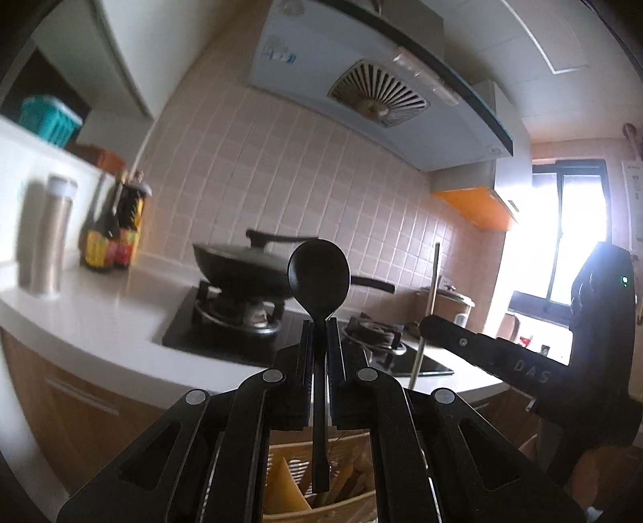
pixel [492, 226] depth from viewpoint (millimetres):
1186
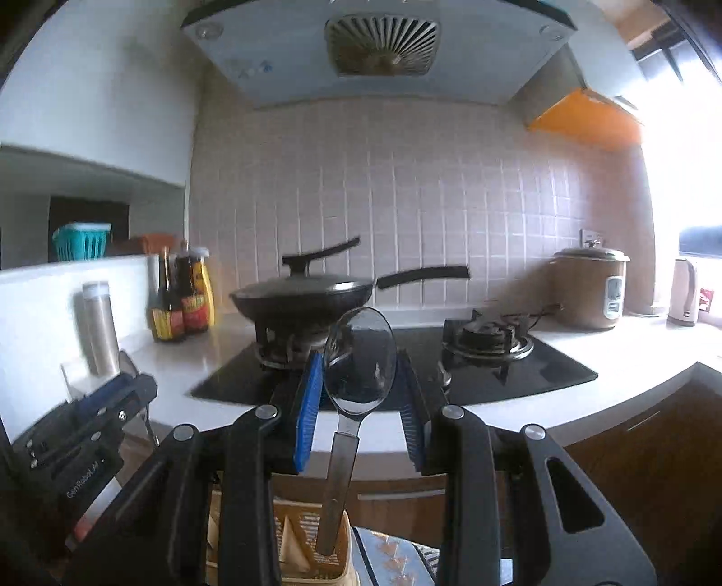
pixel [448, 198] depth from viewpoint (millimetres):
801
